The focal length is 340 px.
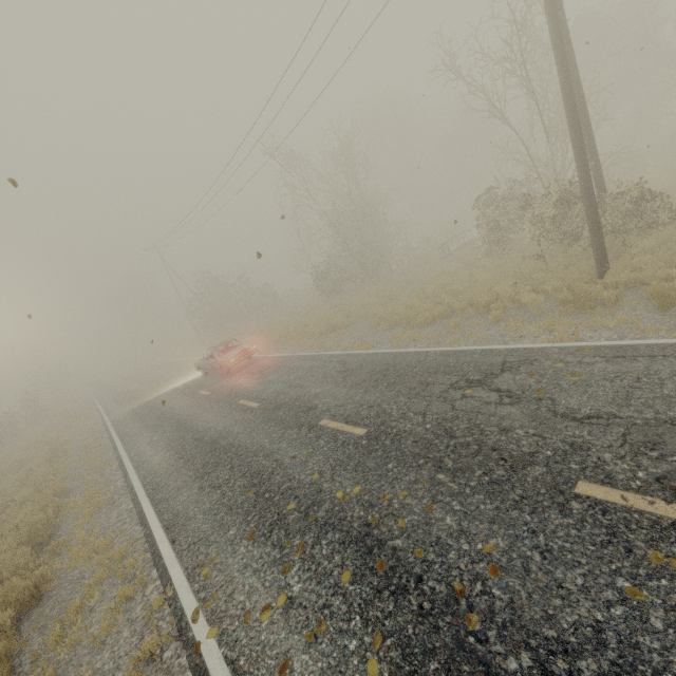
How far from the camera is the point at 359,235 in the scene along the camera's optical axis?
76.7 feet

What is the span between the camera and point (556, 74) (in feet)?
94.0

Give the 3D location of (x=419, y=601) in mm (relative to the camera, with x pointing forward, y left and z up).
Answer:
(3312, -802, -2583)

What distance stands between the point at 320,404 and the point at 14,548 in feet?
25.9

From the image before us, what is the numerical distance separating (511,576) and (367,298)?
17.1 meters

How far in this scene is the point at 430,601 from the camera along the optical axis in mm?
3271

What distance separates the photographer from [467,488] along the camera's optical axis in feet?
14.0

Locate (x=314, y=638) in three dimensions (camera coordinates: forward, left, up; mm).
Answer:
(3443, 242, -3061)

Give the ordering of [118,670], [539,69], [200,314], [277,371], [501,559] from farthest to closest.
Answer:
[200,314], [539,69], [277,371], [118,670], [501,559]

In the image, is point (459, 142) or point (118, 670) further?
point (459, 142)

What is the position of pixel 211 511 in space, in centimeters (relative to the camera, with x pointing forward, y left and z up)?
(630, 235, -324)

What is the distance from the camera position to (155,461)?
9961mm

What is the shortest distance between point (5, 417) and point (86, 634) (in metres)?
32.6

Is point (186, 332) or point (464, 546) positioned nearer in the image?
point (464, 546)

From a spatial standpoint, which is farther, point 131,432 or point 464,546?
point 131,432

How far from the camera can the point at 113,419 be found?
1845cm

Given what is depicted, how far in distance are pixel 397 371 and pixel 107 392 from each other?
1287 inches

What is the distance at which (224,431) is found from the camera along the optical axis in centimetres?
965

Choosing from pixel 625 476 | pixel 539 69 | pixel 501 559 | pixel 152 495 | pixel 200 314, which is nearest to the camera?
pixel 501 559

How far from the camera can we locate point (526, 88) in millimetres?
12125

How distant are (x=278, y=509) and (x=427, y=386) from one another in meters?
3.79
